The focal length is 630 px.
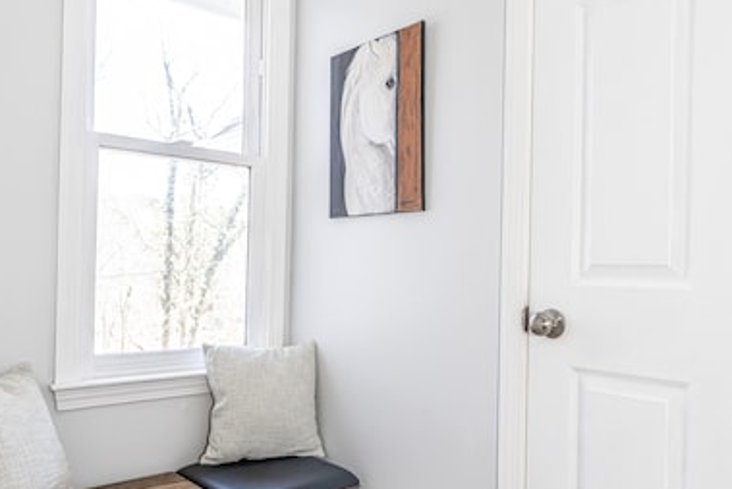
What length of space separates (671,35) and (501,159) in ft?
1.62

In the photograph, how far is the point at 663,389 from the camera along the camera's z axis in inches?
54.6

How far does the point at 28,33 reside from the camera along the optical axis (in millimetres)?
1851

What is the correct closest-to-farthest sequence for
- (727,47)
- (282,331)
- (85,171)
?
1. (727,47)
2. (85,171)
3. (282,331)

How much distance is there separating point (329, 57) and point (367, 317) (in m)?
0.94

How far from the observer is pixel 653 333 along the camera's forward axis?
1401 mm

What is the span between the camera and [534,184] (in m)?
1.64

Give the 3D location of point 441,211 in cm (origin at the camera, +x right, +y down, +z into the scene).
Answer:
(22, -10, 187)

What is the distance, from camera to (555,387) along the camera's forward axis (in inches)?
62.3

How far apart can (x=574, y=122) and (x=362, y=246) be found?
0.83 metres

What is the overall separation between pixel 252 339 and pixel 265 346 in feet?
0.19

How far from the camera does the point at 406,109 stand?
1.95 m

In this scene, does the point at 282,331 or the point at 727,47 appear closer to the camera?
the point at 727,47

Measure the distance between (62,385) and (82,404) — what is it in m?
0.09

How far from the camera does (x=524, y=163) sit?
166 cm

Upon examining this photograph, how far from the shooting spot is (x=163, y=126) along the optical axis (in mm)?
2176

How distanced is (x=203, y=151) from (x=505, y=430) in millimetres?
1359

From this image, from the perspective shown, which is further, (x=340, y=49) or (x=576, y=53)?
(x=340, y=49)

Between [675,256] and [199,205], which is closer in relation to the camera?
[675,256]

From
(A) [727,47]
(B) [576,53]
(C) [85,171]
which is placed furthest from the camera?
(C) [85,171]

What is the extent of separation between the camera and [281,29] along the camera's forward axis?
2393 mm

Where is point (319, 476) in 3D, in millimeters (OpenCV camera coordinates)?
(-147, 730, 1984)

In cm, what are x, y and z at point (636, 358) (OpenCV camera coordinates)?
(61, 26, 143)
